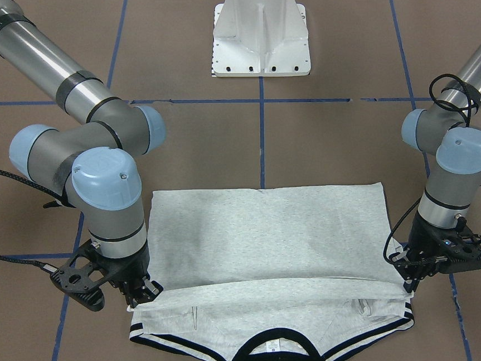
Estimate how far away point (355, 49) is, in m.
1.086
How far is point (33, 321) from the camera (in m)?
0.753
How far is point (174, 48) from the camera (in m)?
1.062
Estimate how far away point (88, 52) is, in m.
1.044
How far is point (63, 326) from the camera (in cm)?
75.2
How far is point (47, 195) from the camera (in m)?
0.863
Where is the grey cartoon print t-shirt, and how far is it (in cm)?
(295, 280), 76.2 cm
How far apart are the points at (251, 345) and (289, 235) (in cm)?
23.7
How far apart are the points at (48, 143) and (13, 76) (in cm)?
67.5
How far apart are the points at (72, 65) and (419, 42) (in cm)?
91.1
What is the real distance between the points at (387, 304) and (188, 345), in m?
0.398
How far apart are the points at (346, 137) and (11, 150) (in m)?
0.689
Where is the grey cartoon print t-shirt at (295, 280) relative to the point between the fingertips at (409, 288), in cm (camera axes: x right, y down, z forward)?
-22.6, -1.7, -0.3
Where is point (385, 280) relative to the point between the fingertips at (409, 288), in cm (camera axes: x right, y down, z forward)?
-4.3, -1.3, 1.6
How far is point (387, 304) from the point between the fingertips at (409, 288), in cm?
5.4
